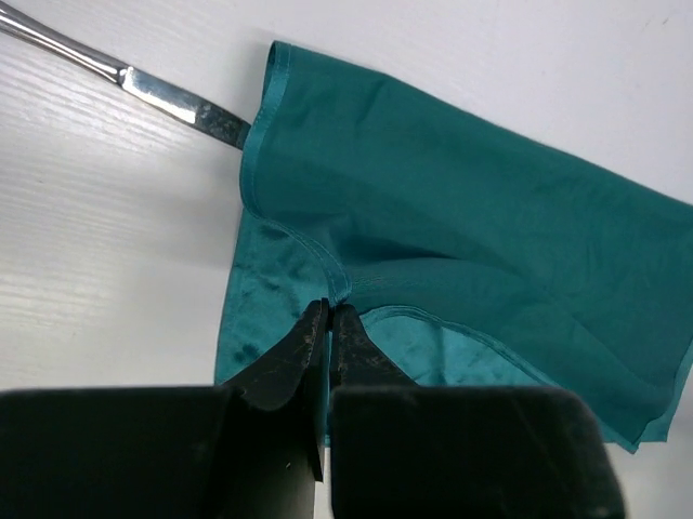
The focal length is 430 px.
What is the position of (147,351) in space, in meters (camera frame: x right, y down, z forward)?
(-0.117, 0.050, 0.243)

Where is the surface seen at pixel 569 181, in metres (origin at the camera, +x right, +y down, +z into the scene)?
(0.165, -0.063, 0.316)

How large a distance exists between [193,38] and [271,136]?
0.062 meters

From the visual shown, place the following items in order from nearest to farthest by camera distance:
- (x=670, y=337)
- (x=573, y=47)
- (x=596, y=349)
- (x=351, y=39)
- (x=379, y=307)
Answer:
(x=351, y=39) → (x=379, y=307) → (x=573, y=47) → (x=596, y=349) → (x=670, y=337)

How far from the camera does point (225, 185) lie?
0.782ft

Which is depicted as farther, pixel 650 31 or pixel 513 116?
pixel 650 31

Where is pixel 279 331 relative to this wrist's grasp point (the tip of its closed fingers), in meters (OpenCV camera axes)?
(-0.037, 0.024, 0.111)

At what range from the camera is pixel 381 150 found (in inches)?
10.18

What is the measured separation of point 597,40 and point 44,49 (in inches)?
13.62

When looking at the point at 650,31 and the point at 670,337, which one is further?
the point at 670,337

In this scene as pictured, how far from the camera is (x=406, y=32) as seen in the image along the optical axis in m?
0.254

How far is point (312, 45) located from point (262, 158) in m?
0.070

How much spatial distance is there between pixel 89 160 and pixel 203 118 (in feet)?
0.199

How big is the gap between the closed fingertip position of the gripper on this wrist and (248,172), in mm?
119

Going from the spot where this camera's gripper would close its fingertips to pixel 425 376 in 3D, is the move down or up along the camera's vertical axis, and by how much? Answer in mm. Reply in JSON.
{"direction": "down", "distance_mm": 64}

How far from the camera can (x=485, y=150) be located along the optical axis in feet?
0.931

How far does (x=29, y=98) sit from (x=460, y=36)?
24.2 cm

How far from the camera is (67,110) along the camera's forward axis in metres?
0.205

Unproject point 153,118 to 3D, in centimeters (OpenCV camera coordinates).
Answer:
(-10.2, -7.7, 21.8)

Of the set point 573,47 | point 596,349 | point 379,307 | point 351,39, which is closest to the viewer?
point 351,39

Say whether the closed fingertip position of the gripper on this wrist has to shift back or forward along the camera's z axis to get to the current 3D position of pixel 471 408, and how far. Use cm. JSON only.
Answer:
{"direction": "back", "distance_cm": 11.7}

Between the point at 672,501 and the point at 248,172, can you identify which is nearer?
the point at 248,172

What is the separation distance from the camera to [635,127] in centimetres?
33.6

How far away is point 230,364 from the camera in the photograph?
25.9 cm

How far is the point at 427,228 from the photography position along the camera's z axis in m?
0.280

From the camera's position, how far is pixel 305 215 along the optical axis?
25.1 cm

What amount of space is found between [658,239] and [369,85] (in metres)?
0.296
